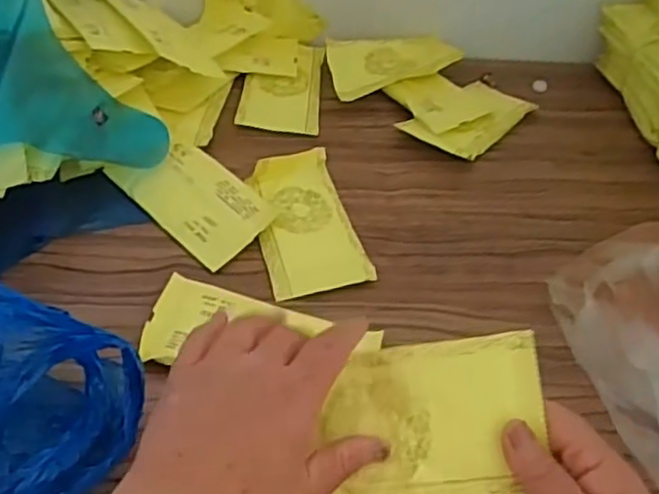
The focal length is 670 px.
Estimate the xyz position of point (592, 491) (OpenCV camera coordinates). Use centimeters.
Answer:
(12.5, 11.6, 32.4)

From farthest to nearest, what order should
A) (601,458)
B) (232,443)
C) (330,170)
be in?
(330,170)
(601,458)
(232,443)

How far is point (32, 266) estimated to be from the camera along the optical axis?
1.776 feet

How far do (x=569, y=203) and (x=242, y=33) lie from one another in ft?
1.313

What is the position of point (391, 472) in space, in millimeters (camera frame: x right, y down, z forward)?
(33, 118, 356)

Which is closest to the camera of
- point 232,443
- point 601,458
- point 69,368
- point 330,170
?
point 232,443

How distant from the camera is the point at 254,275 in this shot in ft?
1.831

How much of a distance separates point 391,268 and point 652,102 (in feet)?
1.216

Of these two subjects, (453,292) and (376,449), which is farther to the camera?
(453,292)

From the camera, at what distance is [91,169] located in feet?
2.033

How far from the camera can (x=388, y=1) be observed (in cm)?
143.7

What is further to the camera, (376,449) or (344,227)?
(344,227)

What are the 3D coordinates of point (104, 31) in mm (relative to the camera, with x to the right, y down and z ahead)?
(-223, -213, 663)

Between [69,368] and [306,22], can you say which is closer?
[69,368]

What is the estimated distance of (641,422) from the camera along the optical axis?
45.3 centimetres

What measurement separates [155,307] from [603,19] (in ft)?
2.016

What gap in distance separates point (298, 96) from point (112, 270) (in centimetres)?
30.3

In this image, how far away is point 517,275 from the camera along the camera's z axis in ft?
1.910

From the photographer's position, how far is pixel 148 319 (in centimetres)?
50.1

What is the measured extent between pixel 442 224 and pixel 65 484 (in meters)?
0.382

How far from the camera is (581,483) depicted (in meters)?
0.330

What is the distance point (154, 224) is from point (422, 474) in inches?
13.45

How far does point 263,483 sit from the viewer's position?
0.295m
